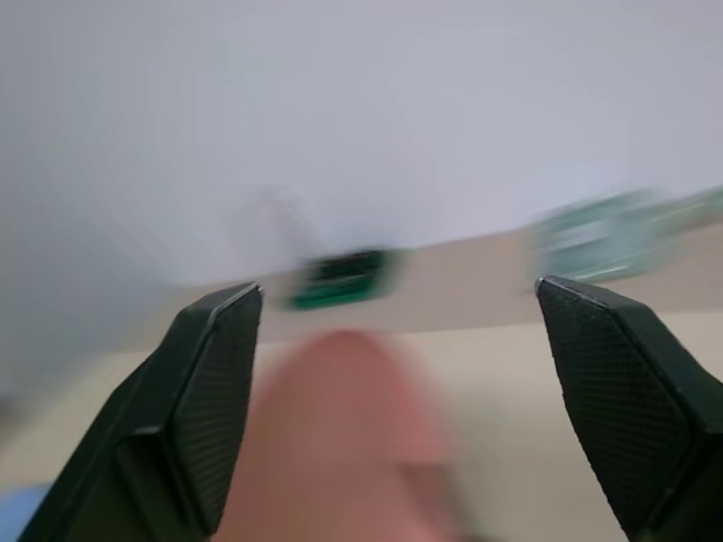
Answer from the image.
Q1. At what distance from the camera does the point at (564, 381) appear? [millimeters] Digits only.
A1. 90

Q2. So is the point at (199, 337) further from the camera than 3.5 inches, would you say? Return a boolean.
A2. false

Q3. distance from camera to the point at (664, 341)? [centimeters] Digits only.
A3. 6.6

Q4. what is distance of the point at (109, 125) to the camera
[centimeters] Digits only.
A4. 78.2

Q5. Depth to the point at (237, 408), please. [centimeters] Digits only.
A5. 7.9

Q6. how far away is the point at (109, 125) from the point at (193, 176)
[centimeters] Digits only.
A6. 18.1

